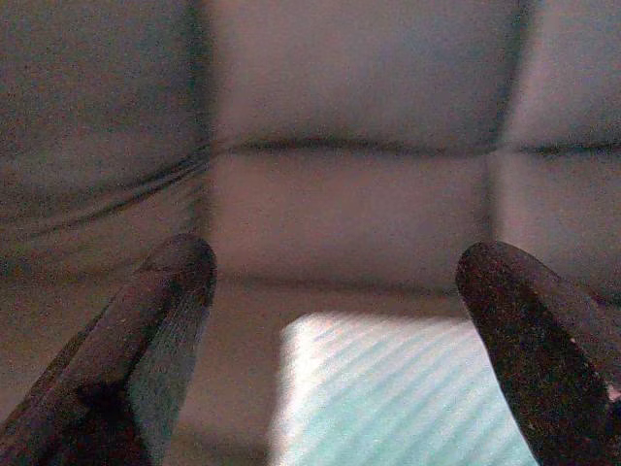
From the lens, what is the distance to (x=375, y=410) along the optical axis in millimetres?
380

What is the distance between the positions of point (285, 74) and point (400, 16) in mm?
195

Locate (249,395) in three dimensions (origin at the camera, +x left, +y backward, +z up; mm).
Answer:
(81, -495, -205)

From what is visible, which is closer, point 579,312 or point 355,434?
point 579,312

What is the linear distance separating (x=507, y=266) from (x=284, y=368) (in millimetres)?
483

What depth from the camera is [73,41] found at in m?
0.580

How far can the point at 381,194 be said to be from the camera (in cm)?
68.1

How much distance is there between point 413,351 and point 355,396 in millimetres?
90

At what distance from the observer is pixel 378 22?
591 mm

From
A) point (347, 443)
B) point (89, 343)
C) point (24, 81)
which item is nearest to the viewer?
point (89, 343)

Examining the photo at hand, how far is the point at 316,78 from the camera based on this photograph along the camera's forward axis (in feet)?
2.065

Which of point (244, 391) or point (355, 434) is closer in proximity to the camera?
point (355, 434)

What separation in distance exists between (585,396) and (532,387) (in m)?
0.014

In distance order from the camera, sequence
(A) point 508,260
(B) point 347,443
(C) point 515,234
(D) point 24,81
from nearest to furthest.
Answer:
(A) point 508,260 < (B) point 347,443 < (D) point 24,81 < (C) point 515,234

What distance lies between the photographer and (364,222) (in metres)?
0.680

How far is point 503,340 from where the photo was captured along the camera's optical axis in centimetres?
8.3

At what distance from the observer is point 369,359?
1.398ft

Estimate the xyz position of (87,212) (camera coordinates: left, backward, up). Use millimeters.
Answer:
(390, -672, 37)

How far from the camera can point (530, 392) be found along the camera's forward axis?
2.91 inches

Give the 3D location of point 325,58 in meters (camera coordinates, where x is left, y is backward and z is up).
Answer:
(-0.019, -0.615, 0.275)

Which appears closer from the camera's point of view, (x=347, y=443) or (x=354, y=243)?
(x=347, y=443)

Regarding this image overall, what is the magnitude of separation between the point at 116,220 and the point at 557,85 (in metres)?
0.769

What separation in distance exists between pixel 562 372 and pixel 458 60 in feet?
2.128
